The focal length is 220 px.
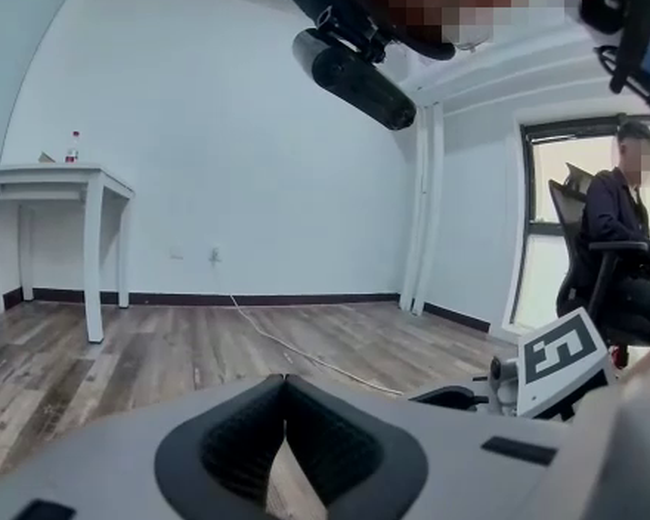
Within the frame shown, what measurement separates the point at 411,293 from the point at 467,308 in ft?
1.707

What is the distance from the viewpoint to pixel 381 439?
0.061 m

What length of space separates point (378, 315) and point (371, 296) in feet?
1.308

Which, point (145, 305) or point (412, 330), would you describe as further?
point (412, 330)

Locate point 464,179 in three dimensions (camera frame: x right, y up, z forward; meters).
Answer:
(1.278, 0.716, 1.862)

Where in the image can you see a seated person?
[622, 232]

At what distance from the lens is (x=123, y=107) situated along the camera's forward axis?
884 millimetres

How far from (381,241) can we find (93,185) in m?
2.171

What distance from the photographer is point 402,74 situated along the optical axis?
2188 mm

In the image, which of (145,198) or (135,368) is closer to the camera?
(135,368)

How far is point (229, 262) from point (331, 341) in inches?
33.96

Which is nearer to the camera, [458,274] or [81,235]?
[81,235]

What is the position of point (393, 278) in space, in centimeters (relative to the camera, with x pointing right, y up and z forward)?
(72.1, -19.0, 233.8)

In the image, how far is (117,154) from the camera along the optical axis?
928mm

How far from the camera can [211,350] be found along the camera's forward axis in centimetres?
84.7

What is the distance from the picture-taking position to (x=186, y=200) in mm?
1231

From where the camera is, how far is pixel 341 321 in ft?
5.050

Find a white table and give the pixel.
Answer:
(50, 183)

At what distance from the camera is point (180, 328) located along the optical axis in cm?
96.9
